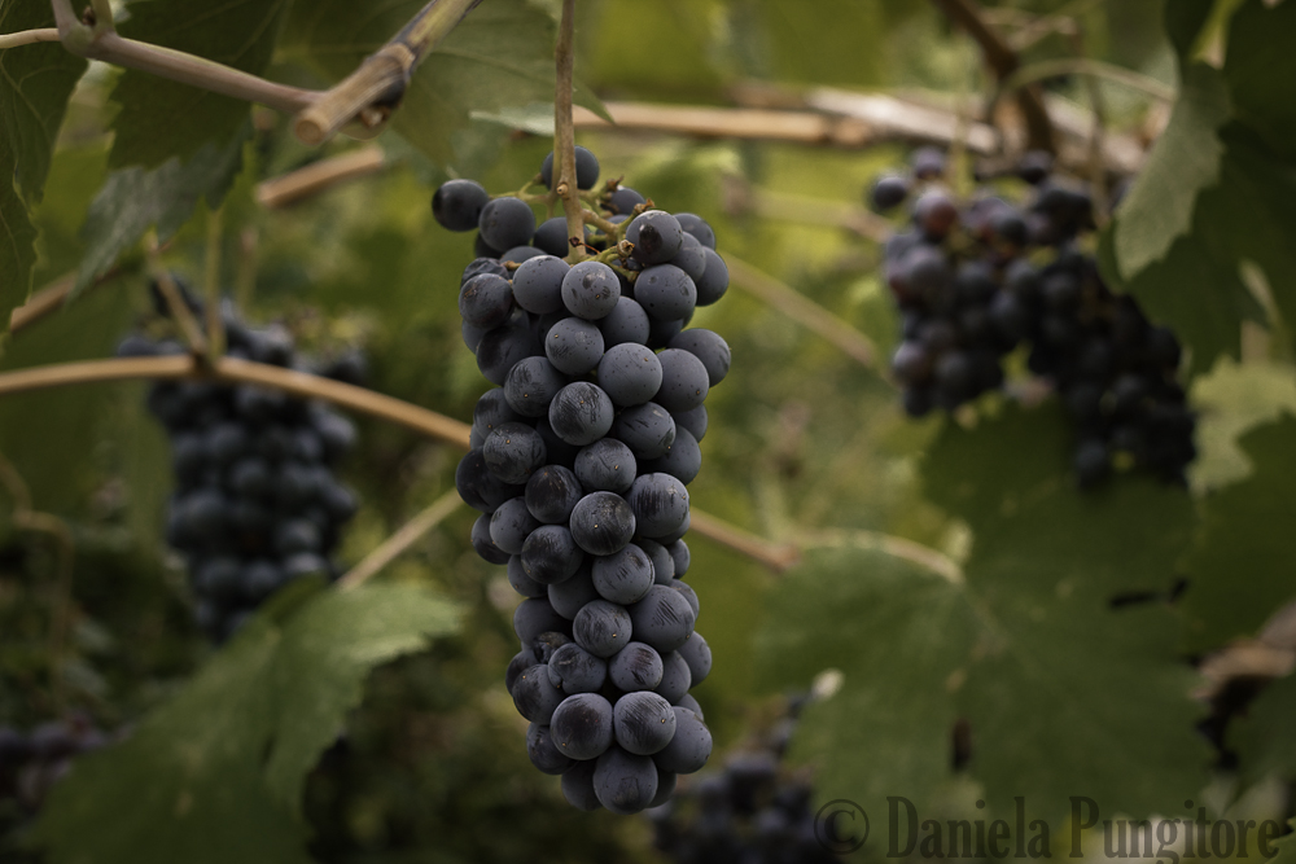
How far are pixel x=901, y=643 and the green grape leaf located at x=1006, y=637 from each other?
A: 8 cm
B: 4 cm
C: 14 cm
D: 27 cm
B: 4 cm
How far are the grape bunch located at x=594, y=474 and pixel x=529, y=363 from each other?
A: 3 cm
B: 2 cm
A: 3 cm
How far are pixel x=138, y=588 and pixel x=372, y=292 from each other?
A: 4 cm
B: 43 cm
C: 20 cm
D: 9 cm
C: 20 cm
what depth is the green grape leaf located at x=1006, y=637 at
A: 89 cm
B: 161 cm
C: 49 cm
C: 49 cm
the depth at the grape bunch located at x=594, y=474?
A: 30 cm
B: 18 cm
A: 30 cm
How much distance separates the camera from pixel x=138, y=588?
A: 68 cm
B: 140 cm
A: 68 cm
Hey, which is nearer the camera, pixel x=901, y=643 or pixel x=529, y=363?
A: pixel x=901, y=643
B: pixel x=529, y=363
B: pixel x=529, y=363
